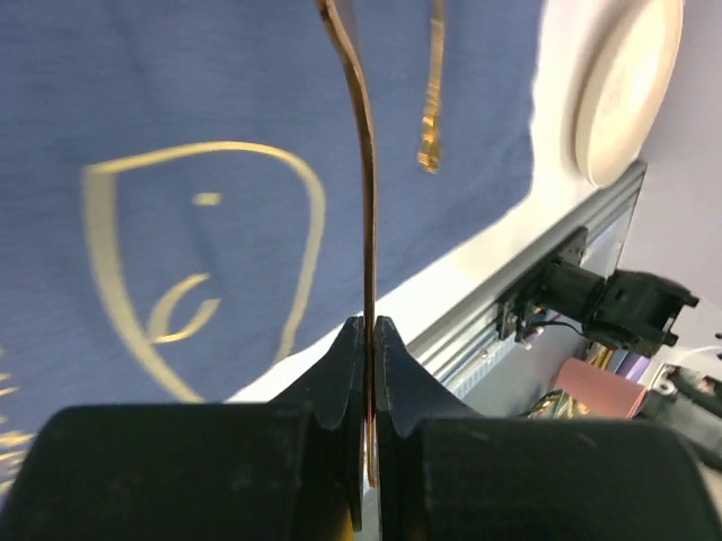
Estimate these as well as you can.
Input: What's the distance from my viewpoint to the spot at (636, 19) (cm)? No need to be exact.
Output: 40
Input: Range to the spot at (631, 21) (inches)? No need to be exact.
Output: 16
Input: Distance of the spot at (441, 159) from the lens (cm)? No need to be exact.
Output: 31
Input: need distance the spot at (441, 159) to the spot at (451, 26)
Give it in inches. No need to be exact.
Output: 3
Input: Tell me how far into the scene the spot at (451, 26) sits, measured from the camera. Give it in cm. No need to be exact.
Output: 26
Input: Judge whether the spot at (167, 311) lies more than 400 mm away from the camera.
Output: no
